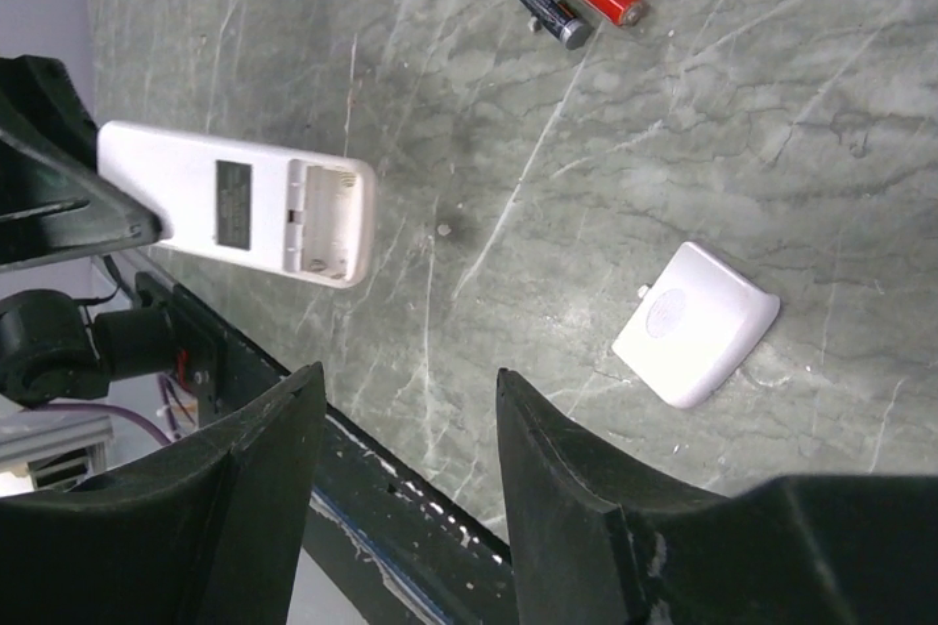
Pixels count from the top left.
1. check: width of the small white plastic cover @ (705, 316) < 7 centimeters?
1) No
2) Yes
2) Yes
2. What's the camera's distance to the small white plastic cover @ (705, 316)?
1) 6.5 centimeters
2) 18.3 centimeters
3) 10.9 centimeters
2) 18.3 centimeters
3. I'd like the distance from the camera to the battery @ (569, 23).
1) 19.9 centimeters
2) 9.9 centimeters
3) 4.9 centimeters
1) 19.9 centimeters
